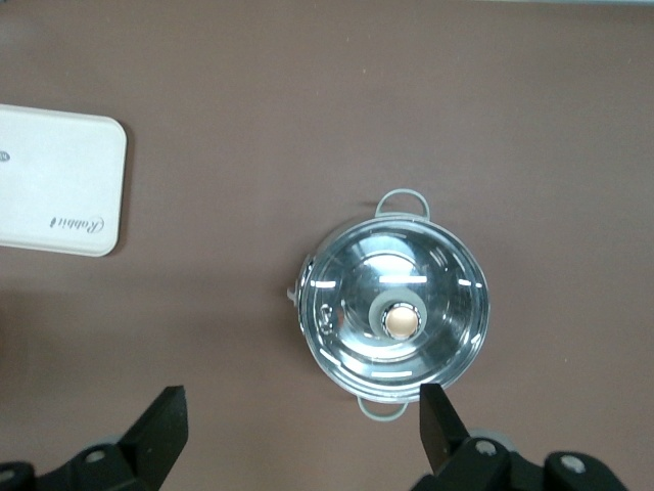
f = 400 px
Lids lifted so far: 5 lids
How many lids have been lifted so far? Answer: 5 lids
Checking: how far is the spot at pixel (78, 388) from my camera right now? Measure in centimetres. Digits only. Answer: 65.6
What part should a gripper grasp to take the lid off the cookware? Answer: The round knob on top
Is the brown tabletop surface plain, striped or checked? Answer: Plain
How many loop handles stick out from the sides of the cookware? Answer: Two
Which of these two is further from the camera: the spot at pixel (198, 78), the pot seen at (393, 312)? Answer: spot at pixel (198, 78)
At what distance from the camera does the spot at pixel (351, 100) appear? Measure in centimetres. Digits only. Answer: 62.1
